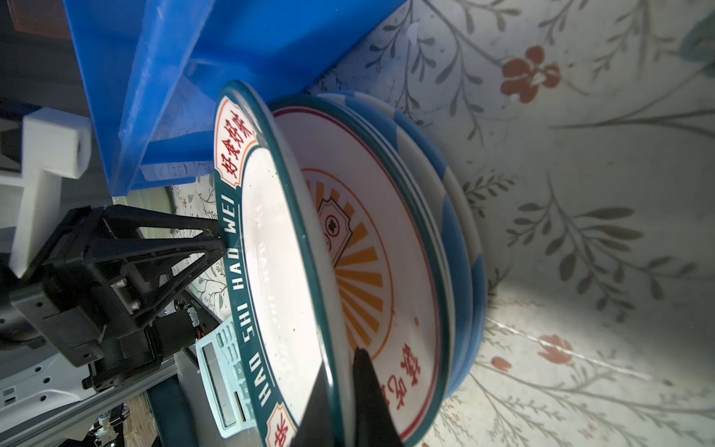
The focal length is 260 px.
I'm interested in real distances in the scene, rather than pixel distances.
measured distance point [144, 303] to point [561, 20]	0.277 meters
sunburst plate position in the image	[367, 239]
